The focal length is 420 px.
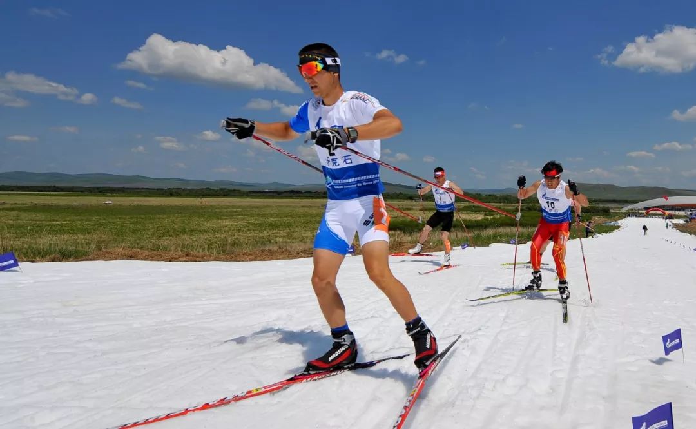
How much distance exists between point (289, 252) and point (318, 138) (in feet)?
43.5

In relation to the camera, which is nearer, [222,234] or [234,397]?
[234,397]

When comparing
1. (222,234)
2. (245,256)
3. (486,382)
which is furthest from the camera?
(222,234)

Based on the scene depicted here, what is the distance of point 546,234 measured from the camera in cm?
816

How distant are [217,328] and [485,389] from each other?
3574 mm

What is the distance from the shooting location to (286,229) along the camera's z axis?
135 feet

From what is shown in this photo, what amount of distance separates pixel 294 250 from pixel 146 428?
13.7 metres

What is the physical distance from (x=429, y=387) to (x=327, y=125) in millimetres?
2558

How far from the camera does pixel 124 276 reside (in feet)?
30.1

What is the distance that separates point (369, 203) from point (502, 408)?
204 centimetres

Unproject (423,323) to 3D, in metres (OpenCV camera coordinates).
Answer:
(0.70, 1.02, 3.90)

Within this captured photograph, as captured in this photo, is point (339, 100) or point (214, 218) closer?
point (339, 100)

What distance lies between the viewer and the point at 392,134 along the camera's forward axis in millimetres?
3441

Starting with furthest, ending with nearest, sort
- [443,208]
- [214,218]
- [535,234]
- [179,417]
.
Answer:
[214,218] > [443,208] > [535,234] > [179,417]

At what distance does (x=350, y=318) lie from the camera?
243 inches

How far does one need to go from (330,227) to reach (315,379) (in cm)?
138

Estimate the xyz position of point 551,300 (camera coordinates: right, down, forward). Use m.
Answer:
(3.61, 1.53, 7.44)

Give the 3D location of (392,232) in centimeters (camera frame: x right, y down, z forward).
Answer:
(275, 113, 2570)

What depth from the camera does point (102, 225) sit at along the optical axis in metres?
42.6

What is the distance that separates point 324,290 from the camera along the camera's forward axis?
3.86 m

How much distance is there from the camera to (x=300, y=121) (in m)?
4.33

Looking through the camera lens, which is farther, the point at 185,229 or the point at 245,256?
the point at 185,229

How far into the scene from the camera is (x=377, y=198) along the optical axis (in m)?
3.96
